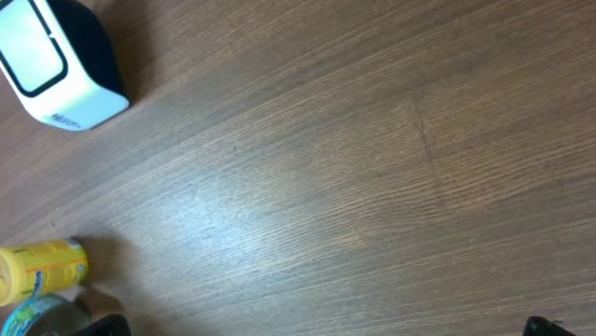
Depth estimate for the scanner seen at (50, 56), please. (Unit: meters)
0.399 m
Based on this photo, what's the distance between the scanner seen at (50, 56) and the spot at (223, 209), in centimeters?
21.6 cm
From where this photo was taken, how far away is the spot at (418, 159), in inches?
12.7 in
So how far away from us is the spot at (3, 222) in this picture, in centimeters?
53.7 cm
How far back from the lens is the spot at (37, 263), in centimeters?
41.9 cm
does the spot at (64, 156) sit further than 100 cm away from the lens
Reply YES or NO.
NO
